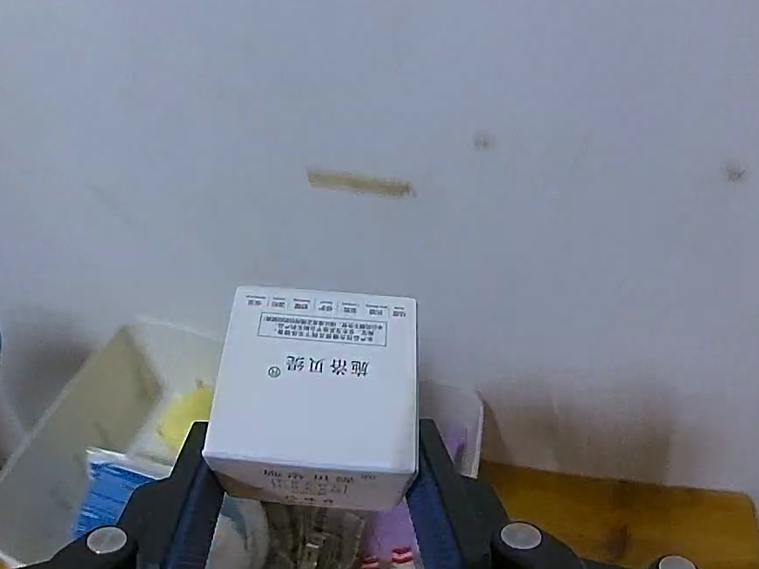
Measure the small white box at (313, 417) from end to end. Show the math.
Actual span ≈ 4.6 cm
Edge pixels: (306, 505), (323, 293)
Apparent span = √((323 - 306)² + (505 - 293)²) = 213 px
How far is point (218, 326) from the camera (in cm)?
44.4
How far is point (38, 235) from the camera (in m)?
0.45
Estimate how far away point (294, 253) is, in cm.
37.9
